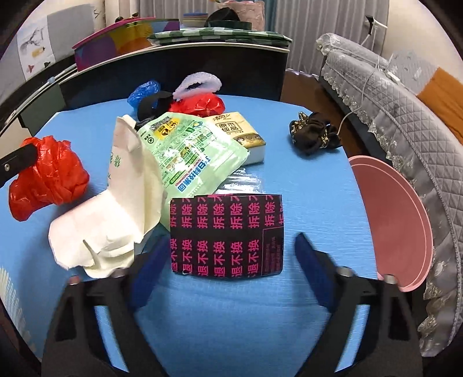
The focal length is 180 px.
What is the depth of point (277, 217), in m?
0.114
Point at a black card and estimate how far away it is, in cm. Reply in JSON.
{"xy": [226, 235], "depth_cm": 11.0}
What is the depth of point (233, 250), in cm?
10.9
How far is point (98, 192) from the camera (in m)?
0.153
